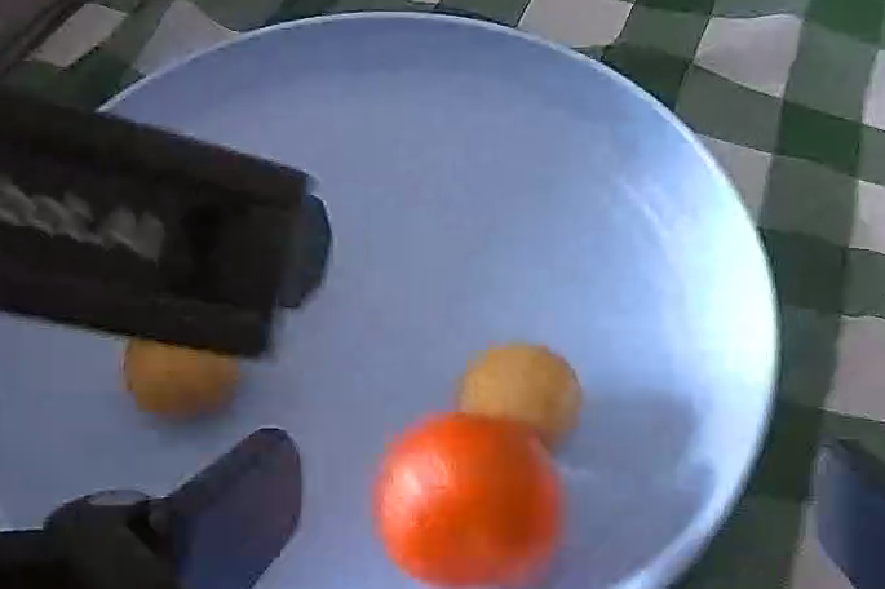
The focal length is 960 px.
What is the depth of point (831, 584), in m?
0.214
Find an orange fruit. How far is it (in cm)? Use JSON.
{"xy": [465, 491], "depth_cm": 19.4}
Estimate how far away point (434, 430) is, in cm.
20.2
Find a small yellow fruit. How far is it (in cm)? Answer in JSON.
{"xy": [516, 381], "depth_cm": 22.4}
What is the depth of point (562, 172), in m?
0.257
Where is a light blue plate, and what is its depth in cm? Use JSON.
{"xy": [508, 194], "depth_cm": 25.9}
